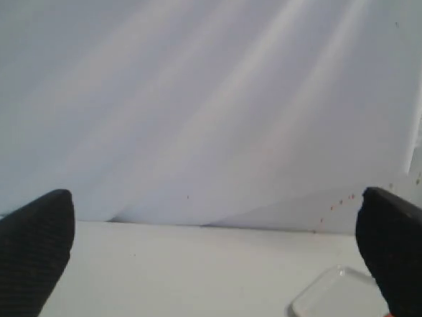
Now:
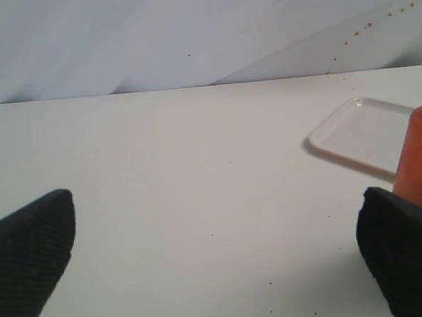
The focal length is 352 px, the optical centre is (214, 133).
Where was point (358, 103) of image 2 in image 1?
[341, 272]
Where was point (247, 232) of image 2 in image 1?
out of view
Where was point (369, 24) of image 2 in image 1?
[353, 196]
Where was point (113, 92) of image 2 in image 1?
[110, 220]
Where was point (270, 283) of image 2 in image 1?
out of view
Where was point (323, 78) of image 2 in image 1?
[309, 237]
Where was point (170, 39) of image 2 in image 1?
[175, 180]
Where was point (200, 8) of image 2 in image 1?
[206, 159]
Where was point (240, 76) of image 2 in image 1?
[232, 222]
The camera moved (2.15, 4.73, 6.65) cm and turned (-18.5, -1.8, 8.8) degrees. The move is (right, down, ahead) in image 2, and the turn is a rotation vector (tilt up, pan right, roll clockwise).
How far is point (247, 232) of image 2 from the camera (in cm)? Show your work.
Same point in image 1: out of view, so can't triangulate
Estimated depth ~ 37.1 cm
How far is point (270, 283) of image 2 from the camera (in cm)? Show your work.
Same point in image 1: out of view, so can't triangulate
Estimated depth ~ 31.8 cm
